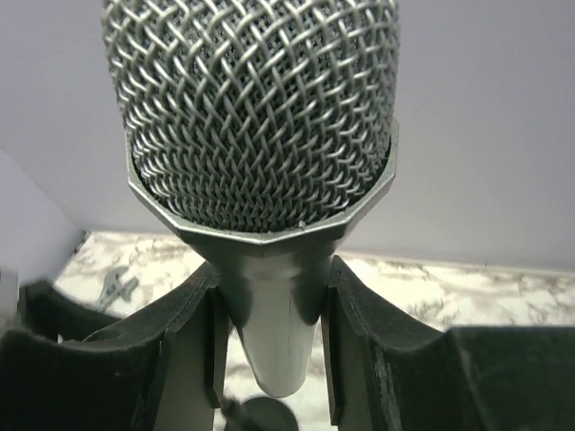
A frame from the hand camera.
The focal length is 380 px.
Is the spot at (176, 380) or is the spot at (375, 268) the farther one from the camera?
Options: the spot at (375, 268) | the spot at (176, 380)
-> the spot at (375, 268)
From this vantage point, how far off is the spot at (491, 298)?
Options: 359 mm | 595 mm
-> 595 mm
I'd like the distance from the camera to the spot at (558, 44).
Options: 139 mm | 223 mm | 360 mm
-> 360 mm
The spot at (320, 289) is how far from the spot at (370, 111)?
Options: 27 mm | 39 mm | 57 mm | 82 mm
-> 57 mm
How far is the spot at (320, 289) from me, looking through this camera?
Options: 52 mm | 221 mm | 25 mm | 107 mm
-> 107 mm
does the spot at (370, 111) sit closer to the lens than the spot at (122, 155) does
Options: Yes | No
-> Yes
